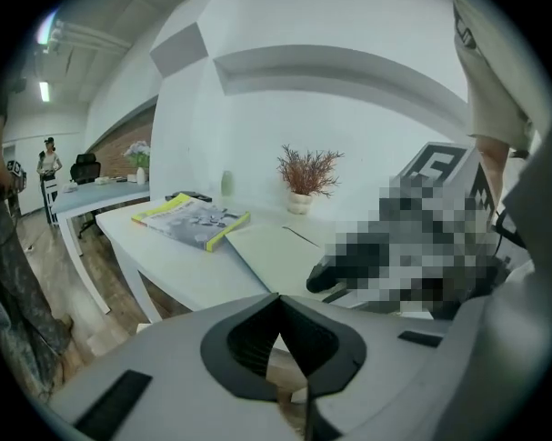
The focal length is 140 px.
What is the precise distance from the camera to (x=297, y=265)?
0.733ft

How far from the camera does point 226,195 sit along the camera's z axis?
68.2cm

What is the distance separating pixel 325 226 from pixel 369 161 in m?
0.385

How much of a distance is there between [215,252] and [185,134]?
652 mm

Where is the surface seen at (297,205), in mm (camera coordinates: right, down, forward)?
(86, -62, 534)

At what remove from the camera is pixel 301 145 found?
588 millimetres

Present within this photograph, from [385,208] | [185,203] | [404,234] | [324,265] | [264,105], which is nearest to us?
[404,234]

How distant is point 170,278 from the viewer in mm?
147

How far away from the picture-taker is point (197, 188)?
0.676 meters

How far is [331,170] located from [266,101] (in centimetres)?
47.5

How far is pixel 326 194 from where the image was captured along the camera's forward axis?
618 mm

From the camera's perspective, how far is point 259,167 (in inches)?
26.46

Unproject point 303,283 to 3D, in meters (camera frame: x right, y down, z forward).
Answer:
(0.039, 0.091, 0.184)

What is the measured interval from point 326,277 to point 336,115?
0.686 meters

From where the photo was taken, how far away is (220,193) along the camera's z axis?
0.720 m

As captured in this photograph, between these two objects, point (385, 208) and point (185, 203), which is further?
point (185, 203)

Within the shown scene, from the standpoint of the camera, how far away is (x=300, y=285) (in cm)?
17.8

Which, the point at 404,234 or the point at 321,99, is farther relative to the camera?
the point at 321,99

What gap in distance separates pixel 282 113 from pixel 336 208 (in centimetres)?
53.1

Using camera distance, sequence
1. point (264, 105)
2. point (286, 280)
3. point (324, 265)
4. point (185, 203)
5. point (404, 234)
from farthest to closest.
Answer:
point (264, 105) > point (185, 203) > point (286, 280) > point (324, 265) > point (404, 234)

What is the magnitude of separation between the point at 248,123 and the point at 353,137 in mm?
514

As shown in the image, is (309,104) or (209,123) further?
(209,123)

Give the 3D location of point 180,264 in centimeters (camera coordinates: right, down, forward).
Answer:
(-14.3, 6.4, 17.7)
